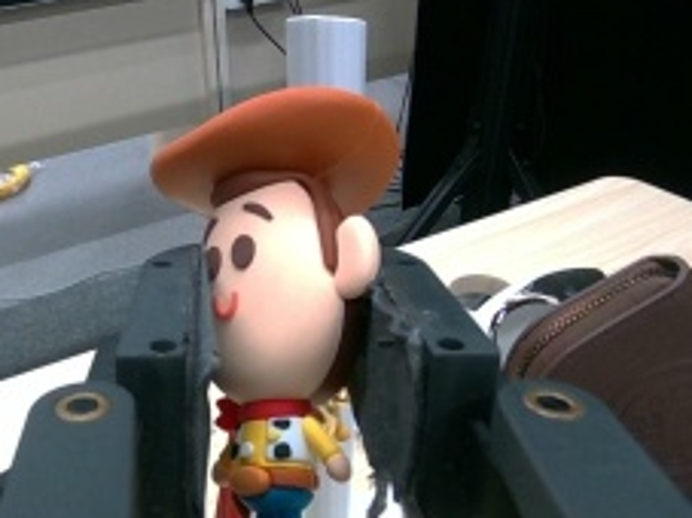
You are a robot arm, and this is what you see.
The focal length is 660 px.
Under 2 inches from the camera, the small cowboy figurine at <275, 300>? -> no
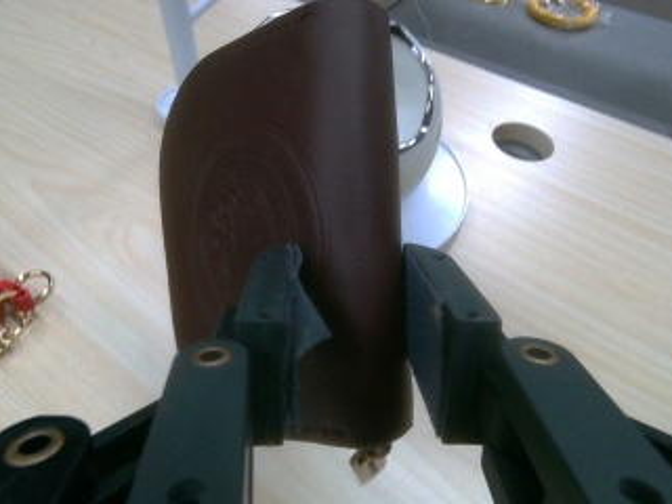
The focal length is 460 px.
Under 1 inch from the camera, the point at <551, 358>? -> no
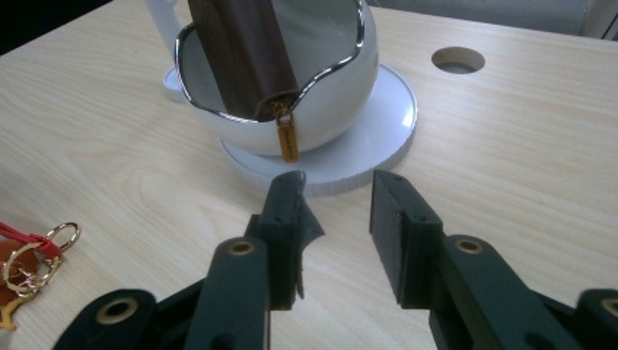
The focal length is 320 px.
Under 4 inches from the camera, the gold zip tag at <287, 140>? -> no
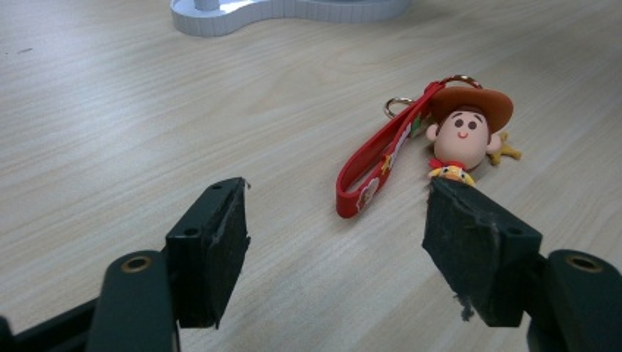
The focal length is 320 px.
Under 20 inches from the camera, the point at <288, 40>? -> yes
